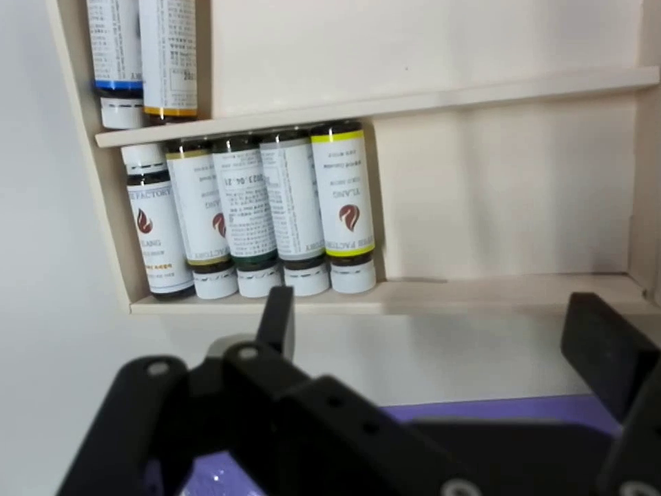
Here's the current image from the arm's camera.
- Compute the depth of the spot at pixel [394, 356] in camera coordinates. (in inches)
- about 10.8 in
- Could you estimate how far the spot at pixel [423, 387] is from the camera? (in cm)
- about 27.5 cm
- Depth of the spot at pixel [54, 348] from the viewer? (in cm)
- about 32.4 cm
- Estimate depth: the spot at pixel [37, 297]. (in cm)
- about 31.5 cm
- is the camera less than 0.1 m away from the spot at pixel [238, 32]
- nope
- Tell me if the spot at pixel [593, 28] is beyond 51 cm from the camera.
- nope
